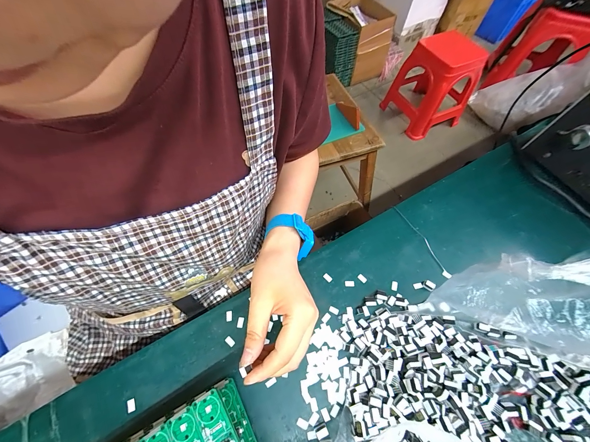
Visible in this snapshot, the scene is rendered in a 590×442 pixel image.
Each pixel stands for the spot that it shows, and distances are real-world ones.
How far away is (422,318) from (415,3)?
1.791 meters

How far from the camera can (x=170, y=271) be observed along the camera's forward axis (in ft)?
0.822

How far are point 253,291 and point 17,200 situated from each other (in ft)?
0.585

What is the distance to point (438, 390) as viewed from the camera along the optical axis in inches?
10.10

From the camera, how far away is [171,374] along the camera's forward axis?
0.275 m

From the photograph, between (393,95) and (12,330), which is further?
(393,95)

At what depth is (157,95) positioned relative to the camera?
0.164 meters

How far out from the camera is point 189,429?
202 mm

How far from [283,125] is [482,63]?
4.619ft

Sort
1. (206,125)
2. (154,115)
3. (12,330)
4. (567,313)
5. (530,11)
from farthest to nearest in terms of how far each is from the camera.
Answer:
(530,11)
(12,330)
(567,313)
(206,125)
(154,115)

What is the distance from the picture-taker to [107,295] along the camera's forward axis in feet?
0.801

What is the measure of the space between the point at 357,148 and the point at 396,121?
0.900 m

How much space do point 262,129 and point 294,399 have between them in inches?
10.94

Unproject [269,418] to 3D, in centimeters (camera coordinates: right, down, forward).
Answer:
(-2.7, 20.7, 26.3)

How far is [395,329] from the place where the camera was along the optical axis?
0.954 feet

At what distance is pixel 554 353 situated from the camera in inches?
10.64

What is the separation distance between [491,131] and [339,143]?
109.3 centimetres

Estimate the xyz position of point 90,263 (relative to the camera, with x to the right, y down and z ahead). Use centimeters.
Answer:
(-16.8, 3.5, 20.7)

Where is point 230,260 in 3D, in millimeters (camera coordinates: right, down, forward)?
(-73, 44, 282)

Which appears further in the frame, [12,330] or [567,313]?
[12,330]

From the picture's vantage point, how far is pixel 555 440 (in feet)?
0.831

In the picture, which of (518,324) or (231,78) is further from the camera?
(518,324)

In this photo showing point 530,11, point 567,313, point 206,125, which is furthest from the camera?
point 530,11
